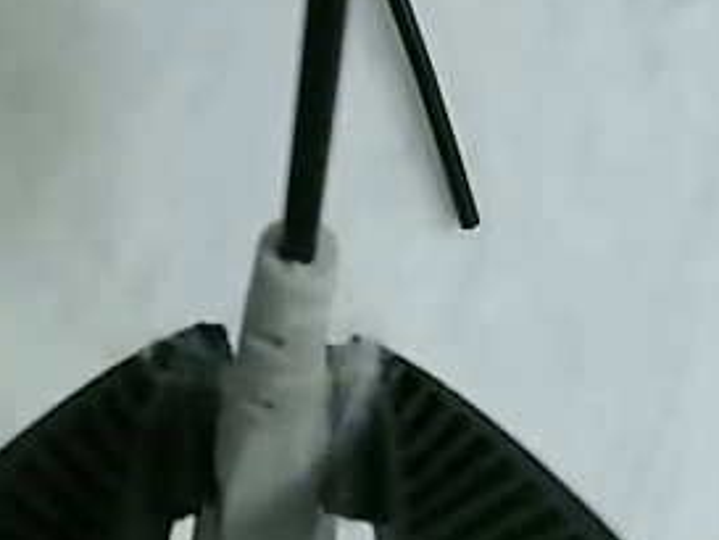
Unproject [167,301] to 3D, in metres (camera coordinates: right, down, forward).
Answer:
(-0.031, 0.005, 0.192)

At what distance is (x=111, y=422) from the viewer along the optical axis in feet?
0.385

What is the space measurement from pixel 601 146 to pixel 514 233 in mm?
21

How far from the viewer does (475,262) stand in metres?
0.200

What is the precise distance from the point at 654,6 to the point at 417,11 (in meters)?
0.041

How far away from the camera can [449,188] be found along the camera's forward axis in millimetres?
196

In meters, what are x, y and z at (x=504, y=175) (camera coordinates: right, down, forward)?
(0.024, -0.016, 0.199)

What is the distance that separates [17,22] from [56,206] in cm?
2.9

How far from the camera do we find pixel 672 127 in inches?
7.96

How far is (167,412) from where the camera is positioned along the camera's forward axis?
0.121m

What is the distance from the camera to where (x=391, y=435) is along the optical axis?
0.118 metres

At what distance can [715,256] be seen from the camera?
0.206m

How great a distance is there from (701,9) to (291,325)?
0.117 metres

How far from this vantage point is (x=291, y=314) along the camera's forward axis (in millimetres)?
116

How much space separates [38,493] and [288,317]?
0.028 m

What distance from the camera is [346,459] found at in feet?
0.406

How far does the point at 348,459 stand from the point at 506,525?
0.024 m

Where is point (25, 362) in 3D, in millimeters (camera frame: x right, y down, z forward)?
(-54, 15, 190)
